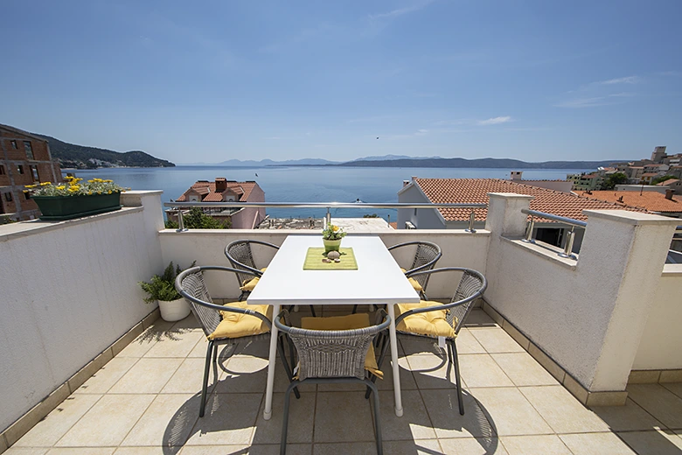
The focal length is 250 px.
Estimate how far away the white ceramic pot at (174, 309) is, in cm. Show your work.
Edges: (159, 309), (190, 309)
True size ≈ 33.3 cm
Size in pixels = 190 − 159 = 31 px
Depth = focal length × true size ÷ size in pixels = 250 × 33.3 ÷ 31 = 268.5 cm
